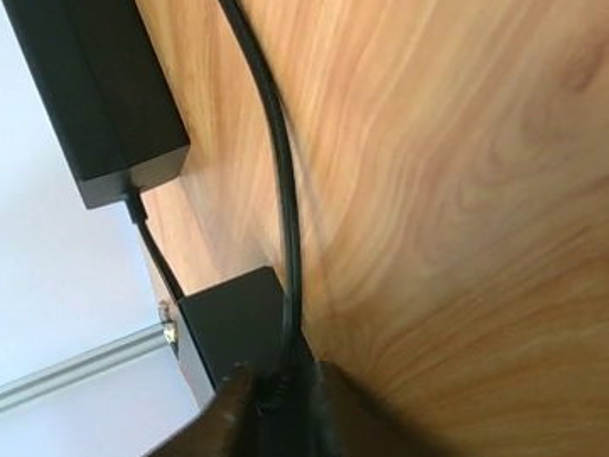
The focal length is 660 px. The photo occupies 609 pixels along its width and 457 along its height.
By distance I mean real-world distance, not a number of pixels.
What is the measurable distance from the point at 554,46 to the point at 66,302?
789mm

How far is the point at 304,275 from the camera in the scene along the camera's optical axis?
0.138m

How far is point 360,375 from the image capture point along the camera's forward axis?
12.6cm

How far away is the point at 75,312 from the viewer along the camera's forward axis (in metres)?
0.808

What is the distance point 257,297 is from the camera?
0.521 ft

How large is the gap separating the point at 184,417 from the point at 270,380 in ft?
2.870

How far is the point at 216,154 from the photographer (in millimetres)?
177

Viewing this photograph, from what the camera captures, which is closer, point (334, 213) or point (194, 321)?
point (334, 213)

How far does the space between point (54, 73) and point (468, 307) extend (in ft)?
0.528

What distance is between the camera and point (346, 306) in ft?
0.390

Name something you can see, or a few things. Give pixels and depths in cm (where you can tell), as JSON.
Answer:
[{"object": "adapter brick", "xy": [80, 41], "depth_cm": 19.8}, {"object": "thin black cord", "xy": [269, 93]}, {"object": "plug", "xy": [289, 378], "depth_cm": 14.5}]

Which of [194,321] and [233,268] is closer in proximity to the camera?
[194,321]

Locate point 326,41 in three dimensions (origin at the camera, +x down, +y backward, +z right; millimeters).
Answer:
(-24, -88, 3)

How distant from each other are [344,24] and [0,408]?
3.291 feet

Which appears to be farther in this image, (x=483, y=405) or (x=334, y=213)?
(x=334, y=213)

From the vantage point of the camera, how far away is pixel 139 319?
36.71 inches

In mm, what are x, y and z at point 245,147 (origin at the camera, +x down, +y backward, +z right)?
(-18, -147, -13)

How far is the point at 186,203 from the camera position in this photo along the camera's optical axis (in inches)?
10.26
